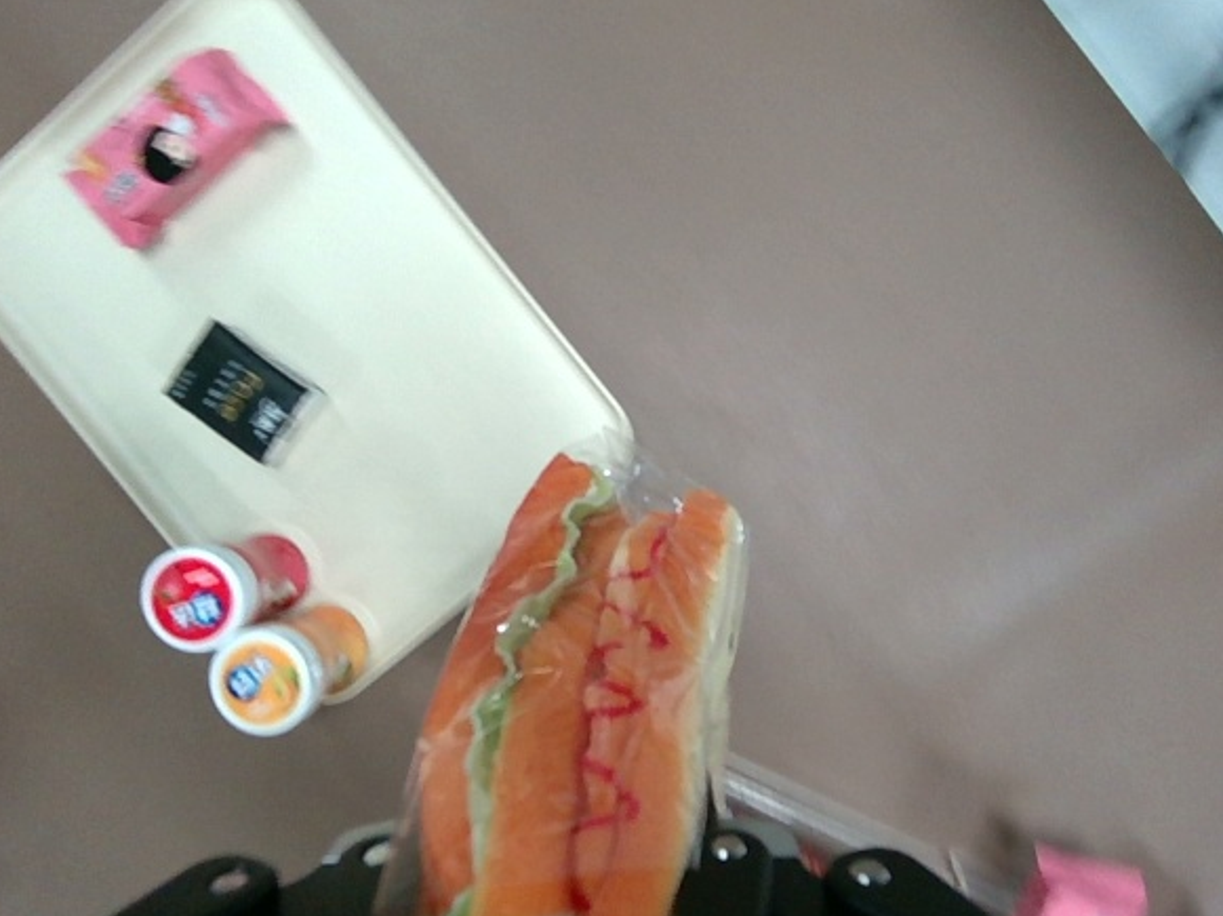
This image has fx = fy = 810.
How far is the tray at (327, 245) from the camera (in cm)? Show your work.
True size ≈ 26.8 cm
Edges: (112, 472), (447, 196)
Size in pixels = sqrt((447 - 112)^2 + (472 - 196)^2) = 434 px
Depth = focal length * true size / size in pixels = 810 * 26.8 / 434 = 50.0 cm
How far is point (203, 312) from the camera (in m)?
0.488
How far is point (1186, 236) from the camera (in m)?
0.457
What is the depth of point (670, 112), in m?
0.468
